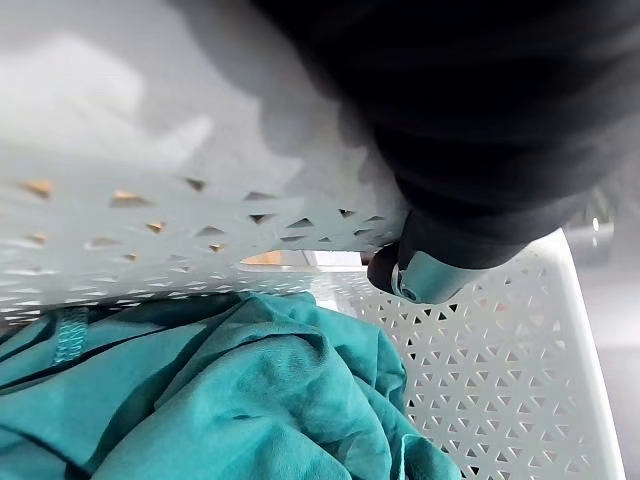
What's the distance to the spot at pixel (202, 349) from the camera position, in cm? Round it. 12
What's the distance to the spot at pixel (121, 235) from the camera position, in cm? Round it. 7
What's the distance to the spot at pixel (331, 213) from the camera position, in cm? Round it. 8
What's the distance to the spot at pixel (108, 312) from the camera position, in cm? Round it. 13
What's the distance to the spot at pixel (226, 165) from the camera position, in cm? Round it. 5
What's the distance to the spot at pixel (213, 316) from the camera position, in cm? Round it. 13
